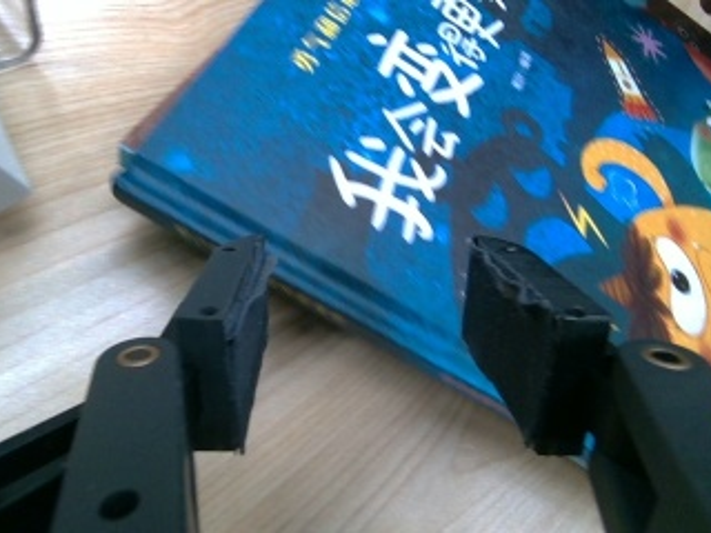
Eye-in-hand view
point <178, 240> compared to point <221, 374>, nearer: point <221, 374>
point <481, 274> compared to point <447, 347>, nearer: point <481, 274>
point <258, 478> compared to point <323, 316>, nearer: point <258, 478>
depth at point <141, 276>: 0.129 meters
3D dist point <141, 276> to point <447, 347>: 0.085 meters
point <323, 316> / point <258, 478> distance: 0.049 meters
